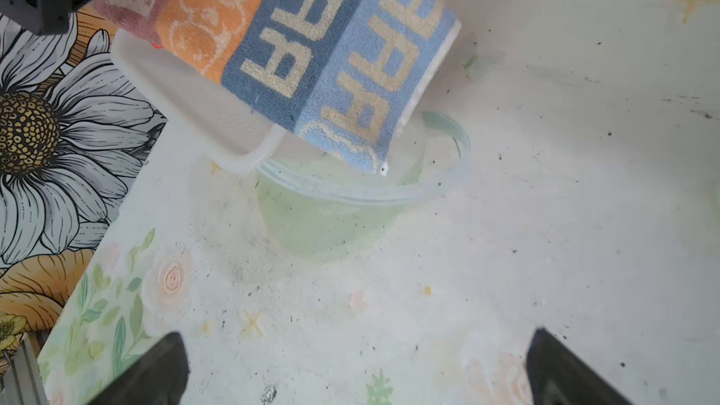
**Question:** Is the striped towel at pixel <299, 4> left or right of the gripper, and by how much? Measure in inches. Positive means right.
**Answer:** -1.4

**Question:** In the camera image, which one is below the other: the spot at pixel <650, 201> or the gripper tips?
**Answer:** the gripper tips

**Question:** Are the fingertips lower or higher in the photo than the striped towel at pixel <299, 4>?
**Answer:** lower

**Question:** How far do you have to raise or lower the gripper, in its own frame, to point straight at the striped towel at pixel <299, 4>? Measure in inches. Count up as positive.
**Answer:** 2.6

